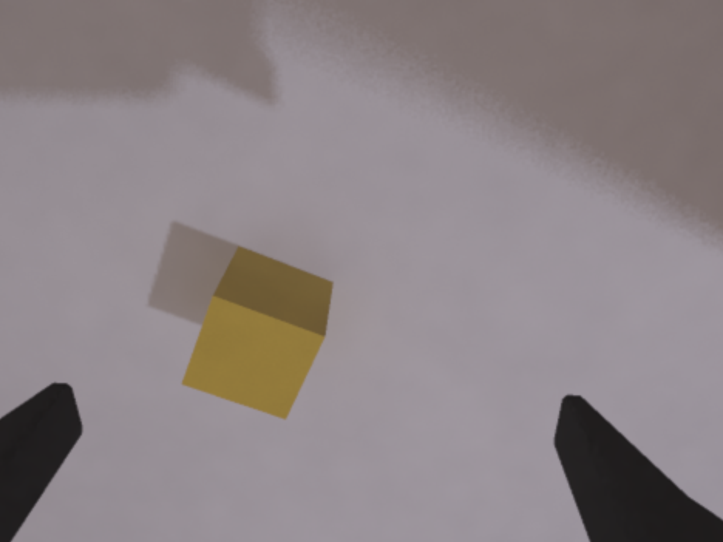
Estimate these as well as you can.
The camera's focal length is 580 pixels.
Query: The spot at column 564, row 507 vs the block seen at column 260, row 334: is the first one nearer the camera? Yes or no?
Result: no
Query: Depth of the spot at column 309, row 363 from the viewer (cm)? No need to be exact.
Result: roughly 19 centimeters
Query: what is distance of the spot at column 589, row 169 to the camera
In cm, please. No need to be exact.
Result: roughly 20 centimeters
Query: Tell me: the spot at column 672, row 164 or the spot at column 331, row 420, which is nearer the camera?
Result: the spot at column 672, row 164
